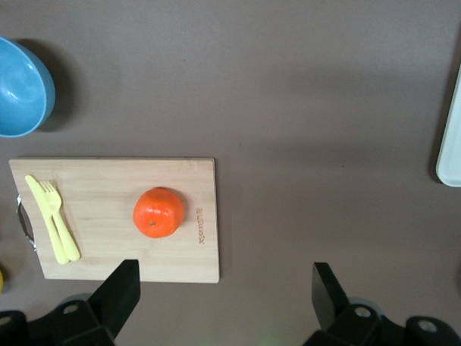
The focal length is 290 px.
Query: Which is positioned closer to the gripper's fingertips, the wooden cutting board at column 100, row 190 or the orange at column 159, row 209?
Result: The orange.
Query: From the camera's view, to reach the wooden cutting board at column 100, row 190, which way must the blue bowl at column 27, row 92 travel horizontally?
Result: Right.
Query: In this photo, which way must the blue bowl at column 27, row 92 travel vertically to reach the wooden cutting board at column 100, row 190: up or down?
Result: Down.
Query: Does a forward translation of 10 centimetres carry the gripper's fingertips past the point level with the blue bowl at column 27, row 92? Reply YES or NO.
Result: NO.
